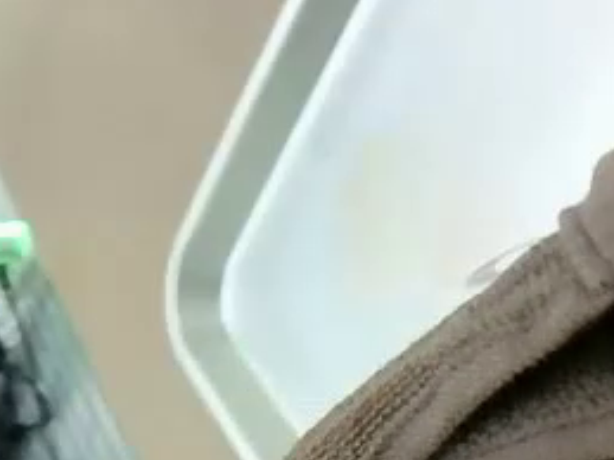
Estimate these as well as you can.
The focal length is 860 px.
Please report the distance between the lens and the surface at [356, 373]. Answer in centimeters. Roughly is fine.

37 cm.

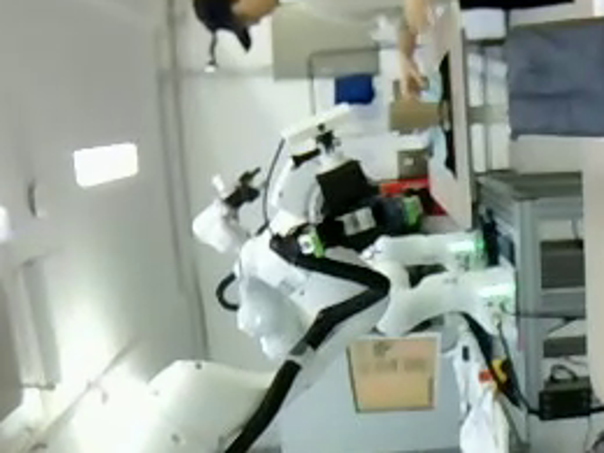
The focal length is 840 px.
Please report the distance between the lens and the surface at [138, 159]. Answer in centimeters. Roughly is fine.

524 cm.

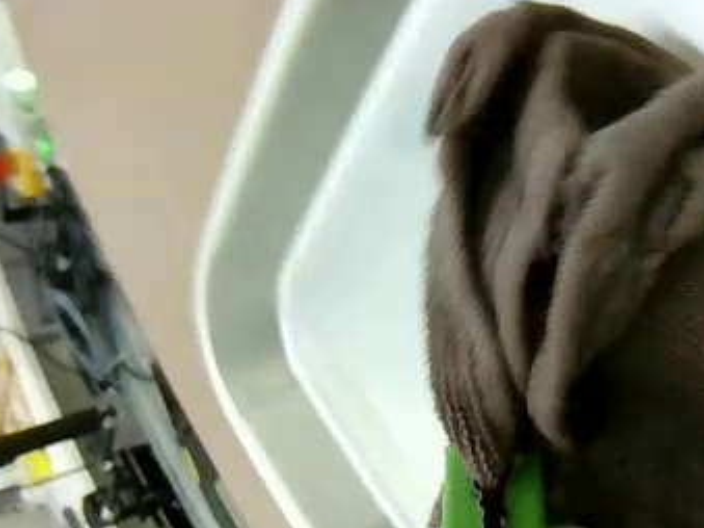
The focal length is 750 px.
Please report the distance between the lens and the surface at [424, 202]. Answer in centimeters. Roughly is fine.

20 cm.

